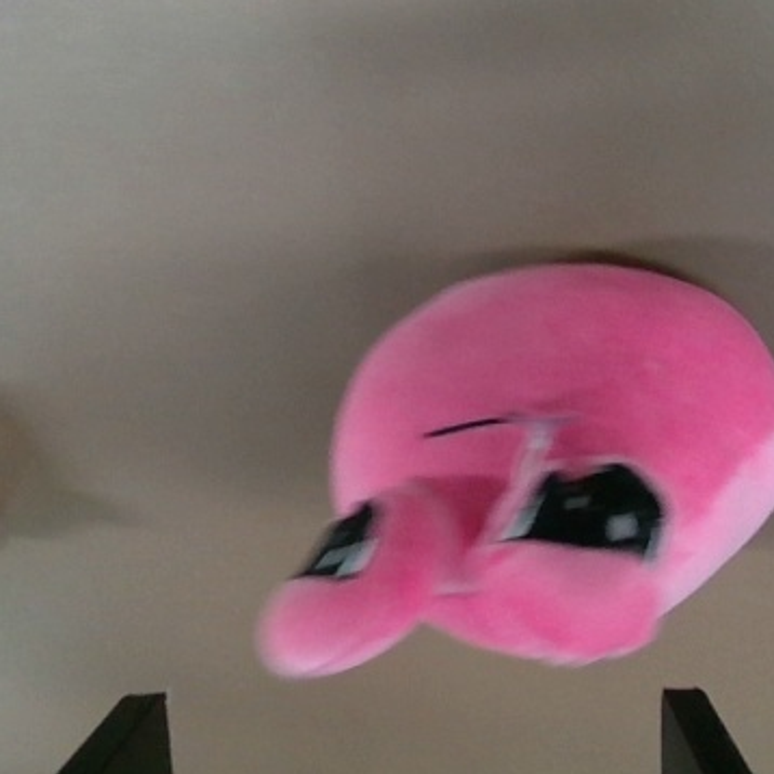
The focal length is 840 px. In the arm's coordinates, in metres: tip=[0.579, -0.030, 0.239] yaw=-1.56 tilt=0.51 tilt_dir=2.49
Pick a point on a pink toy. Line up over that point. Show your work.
Pink toy: at (565, 439)
Going straight down, the gripper lands at: (526, 475)
Offset right in the picture: about 0.006 m
Offset up in the picture: about -0.001 m
Picture right, in the arm's axes = (cos(yaw), sin(yaw)) = (cos(-1.56), sin(-1.56)) = (0.011, -1.000)
Picture up, in the arm's axes = (-sin(yaw), cos(yaw)) = (1.000, 0.011)
Move = offset right * picture right + offset up * picture up = 0.006 * (0.011, -1.000) + (-0.001) * (1.000, 0.011) = (-0.001, -0.006) m
Target = tip + move = (0.579, -0.030) + (-0.001, -0.006) = (0.578, -0.036) m
Length of the move = sqrt((-0.001)^2 + (-0.006)^2) = 0.006 m
Lined up before moving (within 0.02 m)? 0.006 < 0.02, so yes
